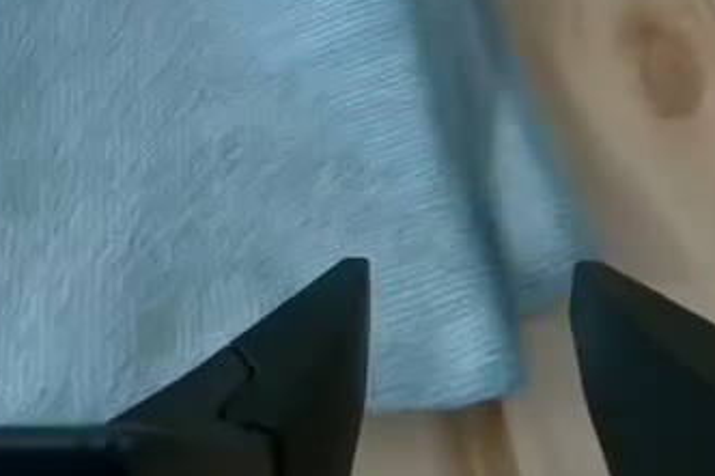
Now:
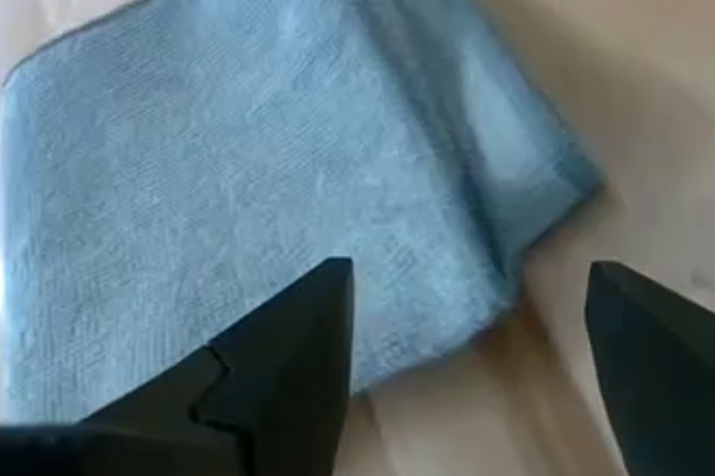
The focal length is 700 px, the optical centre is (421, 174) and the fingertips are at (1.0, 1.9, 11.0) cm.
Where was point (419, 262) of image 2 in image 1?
[431, 309]
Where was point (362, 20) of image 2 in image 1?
[414, 29]
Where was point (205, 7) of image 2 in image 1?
out of view
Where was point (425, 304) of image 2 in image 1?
[433, 355]
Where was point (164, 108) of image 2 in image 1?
[147, 10]
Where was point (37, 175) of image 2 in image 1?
out of view
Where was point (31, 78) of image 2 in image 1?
out of view
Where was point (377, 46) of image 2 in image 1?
[424, 63]
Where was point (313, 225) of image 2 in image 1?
[313, 220]
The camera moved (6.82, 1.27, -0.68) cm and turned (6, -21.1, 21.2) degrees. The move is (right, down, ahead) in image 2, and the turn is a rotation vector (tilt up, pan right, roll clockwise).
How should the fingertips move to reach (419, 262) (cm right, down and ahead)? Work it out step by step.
Match in image 1: (431, 309)
Lens distortion: small
With the camera's turn undone = (431, 309) rotated by (-6, 21.1, -21.2) degrees = (772, 336)
Shift in x = 772 - 419 = 353 px
Pixels from centre = 772 - 421 = 351 px
Depth = (focal length × move right - pixels from centre × move ahead) / shift = (700 × 6.82 - 351 × (-0.68)) / 353 = (4774 - (-238.68)) / 353 = 5012.68 / 353 = 14.2 cm
Right of the camera = (x - centre x) × depth / focal length = (419 - 421) × 14.2 / 700 = 0.0 cm
Down from the camera = (y - centre y) × depth / focal length = (262 - 174) × 14.2 / 700 = 1.8 cm
Offset = (right, down, depth) - fingertips = (0.0, 1.8, 14.2) - (1.0, 1.9, 11.0) = (-1.0, -0.1, 3.2) cm
Between the fingers? no
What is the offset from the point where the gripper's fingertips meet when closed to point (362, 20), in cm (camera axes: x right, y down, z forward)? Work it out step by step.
Match in image 1: (414, 29)
Lens distortion: small
With the camera's turn undone = (414, 29) rotated by (-6, 21.1, -21.2) degrees = (633, 62)
Shift in x = 633 - 362 = 271 px
Pixels from centre = 633 - 421 = 212 px
Depth = (focal length × move right - pixels from centre × move ahead) / shift = (700 × 6.82 - 212 × (-0.68)) / 271 = (4774 - (-144.16)) / 271 = 4918.16 / 271 = 18.1 cm
Right of the camera = (x - centre x) × depth / focal length = (362 - 421) × 18.1 / 700 = -1.5 cm
Down from the camera = (y - centre y) × depth / focal length = (20 - 174) × 18.1 / 700 = -4.0 cm
Offset = (right, down, depth) - fingertips = (-1.5, -4.0, 18.1) - (1.0, 1.9, 11.0) = (-2.5, -5.9, 7.1) cm
Between the fingers? no
